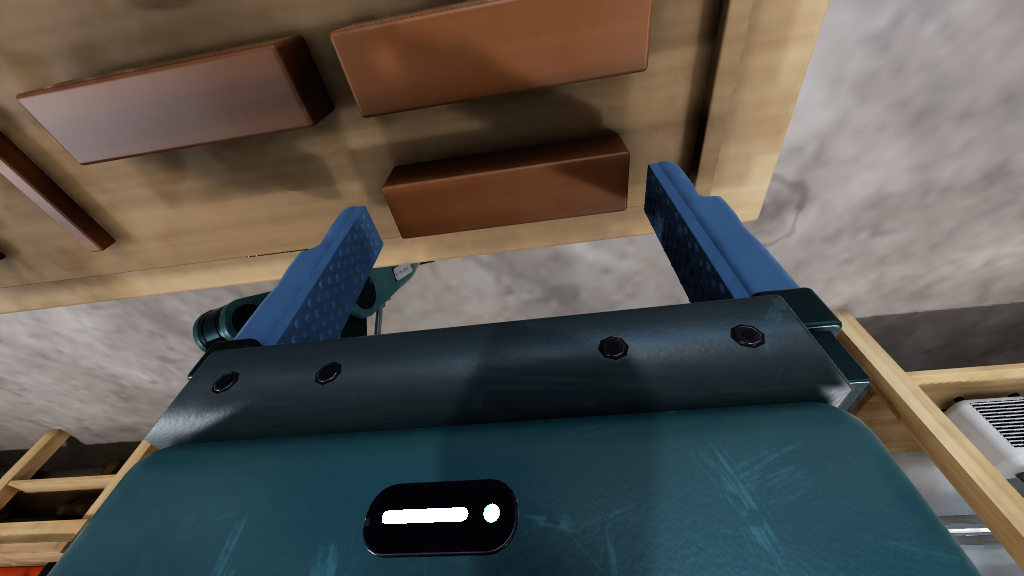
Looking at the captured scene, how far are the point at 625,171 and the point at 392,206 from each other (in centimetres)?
9.6

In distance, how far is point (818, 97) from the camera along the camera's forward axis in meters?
0.879

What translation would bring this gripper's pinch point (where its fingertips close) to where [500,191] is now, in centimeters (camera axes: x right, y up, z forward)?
(-0.2, 0.7, 0.0)

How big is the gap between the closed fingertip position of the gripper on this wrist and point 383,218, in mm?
71

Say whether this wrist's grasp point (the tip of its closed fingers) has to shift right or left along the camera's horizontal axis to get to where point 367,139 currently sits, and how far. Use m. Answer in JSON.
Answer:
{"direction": "left", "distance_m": 0.059}

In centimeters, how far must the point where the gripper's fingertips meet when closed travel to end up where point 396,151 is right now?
5.6

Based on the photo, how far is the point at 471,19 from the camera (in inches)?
4.40

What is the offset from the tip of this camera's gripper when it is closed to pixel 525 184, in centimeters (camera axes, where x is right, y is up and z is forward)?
(0.8, 0.9, -0.2)

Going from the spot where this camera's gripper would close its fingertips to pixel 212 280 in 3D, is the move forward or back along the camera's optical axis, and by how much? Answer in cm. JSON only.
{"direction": "forward", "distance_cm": 7.6}

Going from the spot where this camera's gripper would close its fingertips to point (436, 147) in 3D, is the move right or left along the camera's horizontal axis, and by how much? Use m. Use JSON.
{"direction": "left", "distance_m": 0.030}

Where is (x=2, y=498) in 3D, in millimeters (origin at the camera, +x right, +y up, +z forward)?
(-2515, -1039, 1810)

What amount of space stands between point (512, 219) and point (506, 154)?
2.7cm

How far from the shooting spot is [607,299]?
1332 mm

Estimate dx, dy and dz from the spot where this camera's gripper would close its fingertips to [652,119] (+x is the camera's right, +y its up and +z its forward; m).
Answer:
(0.061, 0.037, 0.002)

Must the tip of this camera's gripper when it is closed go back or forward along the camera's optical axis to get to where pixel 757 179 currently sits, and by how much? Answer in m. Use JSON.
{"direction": "forward", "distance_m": 0.028}

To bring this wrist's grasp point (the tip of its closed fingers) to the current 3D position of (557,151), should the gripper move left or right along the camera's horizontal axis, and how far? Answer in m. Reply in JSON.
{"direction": "right", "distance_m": 0.021}

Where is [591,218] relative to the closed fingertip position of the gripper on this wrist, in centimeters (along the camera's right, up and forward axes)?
(4.5, 0.4, 4.4)

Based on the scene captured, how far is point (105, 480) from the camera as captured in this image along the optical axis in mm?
1777

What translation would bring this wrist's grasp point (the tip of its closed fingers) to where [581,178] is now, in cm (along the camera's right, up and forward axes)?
(3.1, 1.1, -0.4)
